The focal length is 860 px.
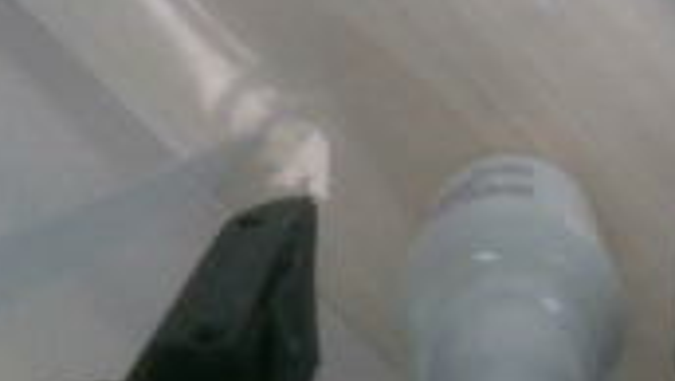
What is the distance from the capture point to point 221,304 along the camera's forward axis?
3.21 inches

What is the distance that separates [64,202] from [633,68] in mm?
111

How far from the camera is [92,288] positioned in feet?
0.574

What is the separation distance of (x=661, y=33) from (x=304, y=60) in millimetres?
64

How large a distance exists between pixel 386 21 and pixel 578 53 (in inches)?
1.38

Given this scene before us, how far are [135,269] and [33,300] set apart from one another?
0.075 feet

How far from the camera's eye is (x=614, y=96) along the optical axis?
5.92 inches

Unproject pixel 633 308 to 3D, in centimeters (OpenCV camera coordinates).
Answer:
(5.7, 2.2, 15.8)

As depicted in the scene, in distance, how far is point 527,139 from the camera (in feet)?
0.507

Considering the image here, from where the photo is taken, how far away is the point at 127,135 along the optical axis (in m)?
0.167

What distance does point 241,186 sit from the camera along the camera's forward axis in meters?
0.165

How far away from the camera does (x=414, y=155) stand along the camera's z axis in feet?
0.520

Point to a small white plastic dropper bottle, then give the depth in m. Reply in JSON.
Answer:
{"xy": [504, 312], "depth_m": 0.085}

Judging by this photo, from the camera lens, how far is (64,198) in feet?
0.564

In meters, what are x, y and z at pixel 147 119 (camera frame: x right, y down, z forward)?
(-0.035, -0.013, 0.166)
